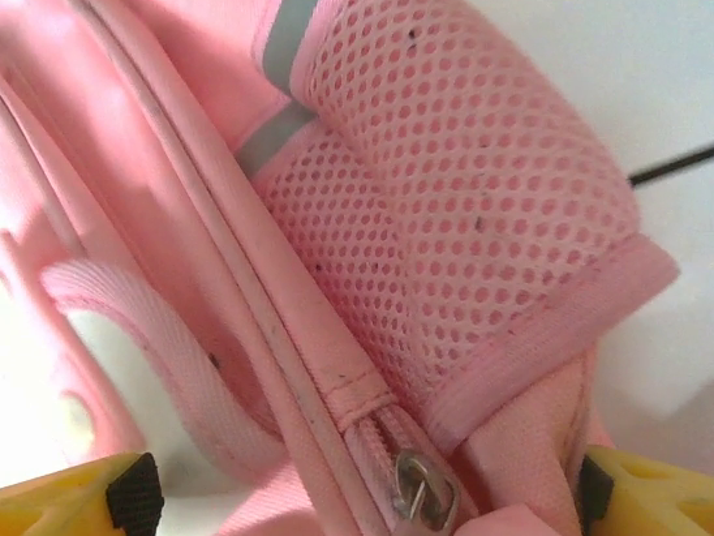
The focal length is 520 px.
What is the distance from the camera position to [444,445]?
0.276ft

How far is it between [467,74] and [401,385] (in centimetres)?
5.5

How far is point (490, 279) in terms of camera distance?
0.084 meters

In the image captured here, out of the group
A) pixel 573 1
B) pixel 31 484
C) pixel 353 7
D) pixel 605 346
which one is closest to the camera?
pixel 31 484

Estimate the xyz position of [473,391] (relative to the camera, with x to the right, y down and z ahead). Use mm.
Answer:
(19, 20, 83)

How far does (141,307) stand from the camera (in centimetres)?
10.8

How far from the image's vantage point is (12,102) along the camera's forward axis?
12.9cm

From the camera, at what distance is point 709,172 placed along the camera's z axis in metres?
0.138

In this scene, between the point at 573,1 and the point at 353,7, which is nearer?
the point at 353,7

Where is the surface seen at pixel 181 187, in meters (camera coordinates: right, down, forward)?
(-0.038, -0.017, 0.110)

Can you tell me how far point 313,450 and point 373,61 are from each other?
0.071 metres

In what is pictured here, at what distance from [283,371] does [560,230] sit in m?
0.053

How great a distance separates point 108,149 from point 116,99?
1.2 cm

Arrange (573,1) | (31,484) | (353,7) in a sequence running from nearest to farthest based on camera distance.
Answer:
(31,484)
(353,7)
(573,1)

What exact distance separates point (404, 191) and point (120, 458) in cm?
6.7

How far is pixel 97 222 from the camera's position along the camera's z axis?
11.7cm

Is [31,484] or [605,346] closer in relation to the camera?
[31,484]

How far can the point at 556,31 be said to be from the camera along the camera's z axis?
161 millimetres

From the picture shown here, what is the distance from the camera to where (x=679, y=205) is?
13.9cm

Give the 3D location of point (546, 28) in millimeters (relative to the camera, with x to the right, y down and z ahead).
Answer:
(58, -74, 162)

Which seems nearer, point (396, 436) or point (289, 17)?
point (396, 436)

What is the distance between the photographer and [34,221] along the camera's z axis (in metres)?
0.124

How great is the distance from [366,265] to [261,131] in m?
0.046
